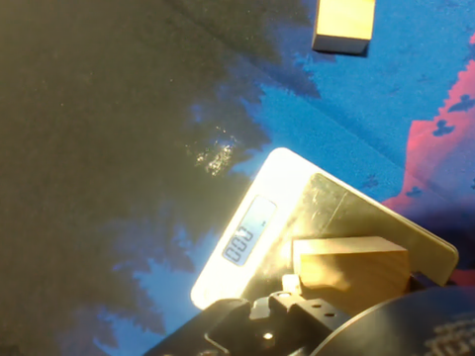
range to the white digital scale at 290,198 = 26 centimetres
